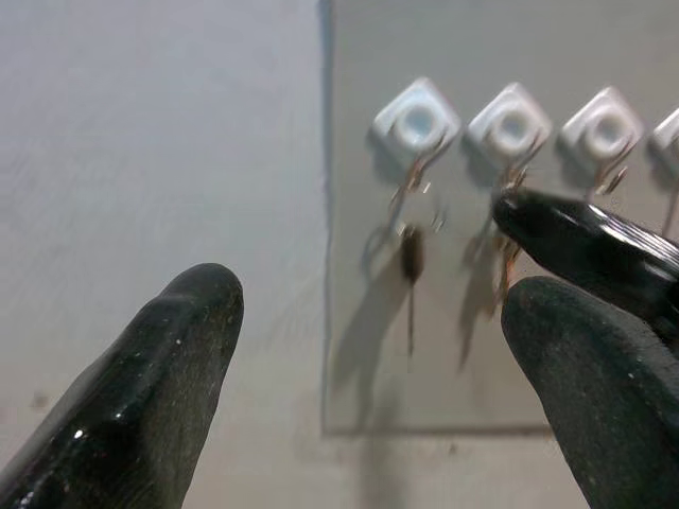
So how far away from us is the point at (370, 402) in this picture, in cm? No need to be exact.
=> approximately 28 cm
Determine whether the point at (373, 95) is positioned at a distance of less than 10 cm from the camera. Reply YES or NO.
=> NO
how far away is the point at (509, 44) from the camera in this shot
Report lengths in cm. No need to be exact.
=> approximately 26 cm
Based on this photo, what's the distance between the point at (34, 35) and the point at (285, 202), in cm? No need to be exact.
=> approximately 16 cm
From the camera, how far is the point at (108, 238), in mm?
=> approximately 251 mm
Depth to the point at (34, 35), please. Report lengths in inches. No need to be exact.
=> approximately 9 in
